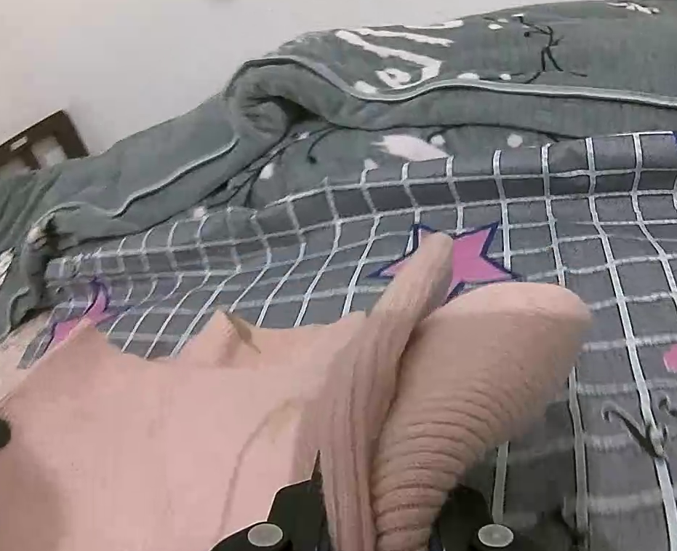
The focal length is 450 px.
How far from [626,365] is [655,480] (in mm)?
84

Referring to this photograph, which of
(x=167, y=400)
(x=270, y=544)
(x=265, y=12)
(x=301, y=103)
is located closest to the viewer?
(x=270, y=544)

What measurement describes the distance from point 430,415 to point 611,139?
339 millimetres

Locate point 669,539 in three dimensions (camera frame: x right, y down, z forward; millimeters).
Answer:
(135, 105, 122)

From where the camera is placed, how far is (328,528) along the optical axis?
78 millimetres

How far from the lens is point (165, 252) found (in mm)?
521

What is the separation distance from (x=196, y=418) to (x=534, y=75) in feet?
1.357

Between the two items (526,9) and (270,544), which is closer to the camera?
(270,544)

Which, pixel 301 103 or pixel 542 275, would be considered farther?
pixel 301 103

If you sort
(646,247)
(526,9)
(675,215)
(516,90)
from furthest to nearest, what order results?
(526,9), (516,90), (675,215), (646,247)

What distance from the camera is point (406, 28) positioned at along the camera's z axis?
53.8cm

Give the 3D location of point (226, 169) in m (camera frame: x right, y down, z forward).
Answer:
(-0.136, -0.130, 0.526)

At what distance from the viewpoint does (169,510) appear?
15.6 cm

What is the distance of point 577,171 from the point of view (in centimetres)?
33.8

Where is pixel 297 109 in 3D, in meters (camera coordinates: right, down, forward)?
(-0.051, -0.197, 0.505)

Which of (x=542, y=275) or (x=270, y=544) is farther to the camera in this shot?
(x=542, y=275)

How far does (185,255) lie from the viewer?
1.701 ft

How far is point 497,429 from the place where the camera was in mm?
95

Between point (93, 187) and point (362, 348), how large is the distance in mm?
684

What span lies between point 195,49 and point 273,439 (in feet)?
3.110

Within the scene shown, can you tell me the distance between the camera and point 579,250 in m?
0.318

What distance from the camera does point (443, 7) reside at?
66.1cm

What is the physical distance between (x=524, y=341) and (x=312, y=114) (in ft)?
1.524
